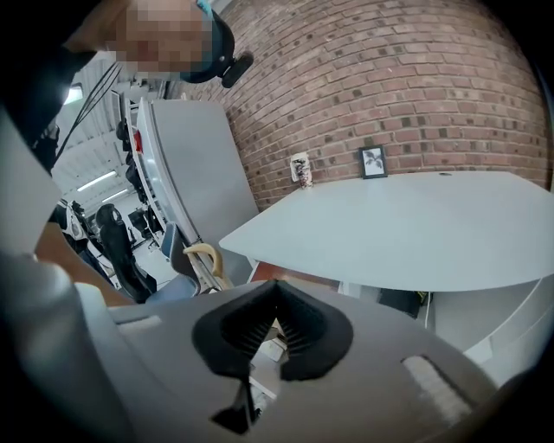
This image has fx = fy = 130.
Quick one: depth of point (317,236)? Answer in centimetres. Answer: That's 26.6 centimetres.
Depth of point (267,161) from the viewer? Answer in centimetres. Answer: Depth: 83.8 centimetres.
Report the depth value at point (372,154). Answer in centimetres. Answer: I'd estimate 47.7 centimetres.
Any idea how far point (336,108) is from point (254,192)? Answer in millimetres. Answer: About 784 millimetres, straight-line.
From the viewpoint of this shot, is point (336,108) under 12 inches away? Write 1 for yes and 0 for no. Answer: 0
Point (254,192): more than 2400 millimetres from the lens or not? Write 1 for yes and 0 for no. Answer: 0
